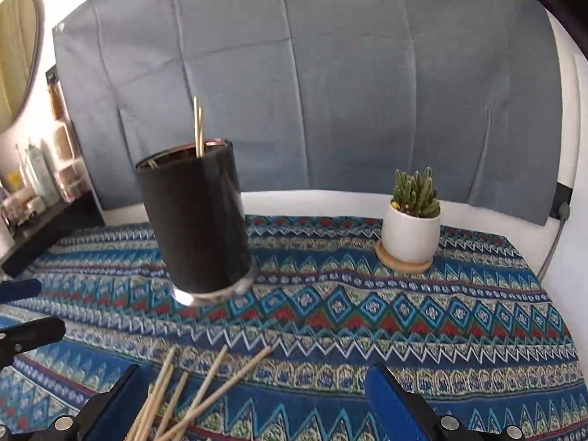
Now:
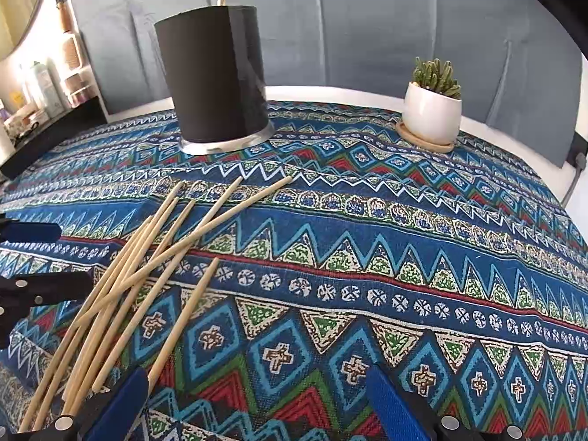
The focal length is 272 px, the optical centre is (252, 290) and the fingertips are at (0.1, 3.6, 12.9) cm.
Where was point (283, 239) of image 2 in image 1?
[261, 420]
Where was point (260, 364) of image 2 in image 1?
out of view
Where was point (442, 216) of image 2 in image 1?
[407, 371]
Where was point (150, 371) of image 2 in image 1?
out of view
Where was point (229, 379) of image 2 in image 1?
out of view
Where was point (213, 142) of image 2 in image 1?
[200, 293]
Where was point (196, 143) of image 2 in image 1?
[185, 292]
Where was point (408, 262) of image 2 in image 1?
[365, 432]
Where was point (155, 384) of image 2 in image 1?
out of view
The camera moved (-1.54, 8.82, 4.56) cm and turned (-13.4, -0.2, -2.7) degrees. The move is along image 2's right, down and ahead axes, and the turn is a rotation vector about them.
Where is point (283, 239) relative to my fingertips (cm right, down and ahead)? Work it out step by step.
Match in image 1: (261, 420)
Lens distortion: too large to triangulate
Depth by eye ≈ 17.2 cm
Right of the camera = (x - centre x) * depth / focal length = (283 - 252) * 17.2 / 272 = 2.0 cm
Down from the camera = (y - centre y) * depth / focal length = (239 - 290) * 17.2 / 272 = -3.2 cm
From the fingertips = (right, down, depth) - fingertips = (2.0, -3.2, 17.2) - (0.1, 3.6, 12.9) = (1.9, -6.8, 4.3) cm
Would closing now pinch that exact spot? no
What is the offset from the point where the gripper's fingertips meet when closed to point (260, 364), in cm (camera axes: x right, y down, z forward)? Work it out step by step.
Match in image 1: out of view, so can't triangulate
Depth by eye ≈ 12.6 cm
Right of the camera = (x - centre x) * depth / focal length = (260 - 252) * 12.6 / 272 = 0.4 cm
Down from the camera = (y - centre y) * depth / focal length = (364 - 290) * 12.6 / 272 = 3.4 cm
From the fingertips = (right, down, depth) - fingertips = (0.4, 3.4, 12.6) - (0.1, 3.6, 12.9) = (0.3, -0.2, -0.3) cm
Would closing now pinch that exact spot? yes
